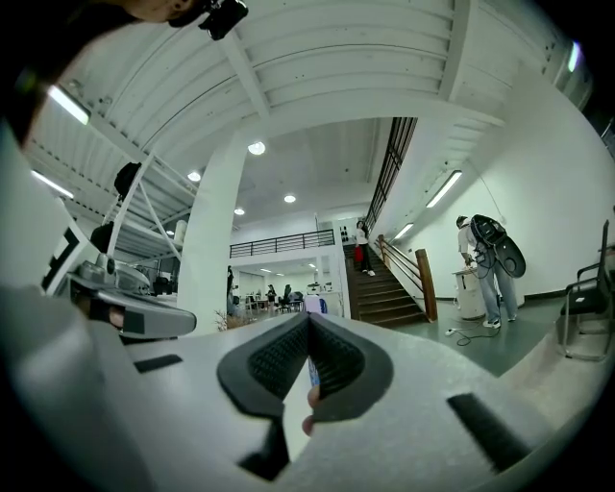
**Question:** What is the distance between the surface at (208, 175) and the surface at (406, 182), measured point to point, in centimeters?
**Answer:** About 311.3 centimeters

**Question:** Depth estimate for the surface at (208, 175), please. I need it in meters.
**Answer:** About 0.986 meters

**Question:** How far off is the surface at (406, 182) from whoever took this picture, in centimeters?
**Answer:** About 236.6 centimeters

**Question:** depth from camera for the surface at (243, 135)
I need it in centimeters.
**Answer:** About 127.3 centimeters

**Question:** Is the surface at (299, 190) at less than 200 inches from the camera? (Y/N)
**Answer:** N

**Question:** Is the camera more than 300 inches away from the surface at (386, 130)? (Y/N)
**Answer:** N

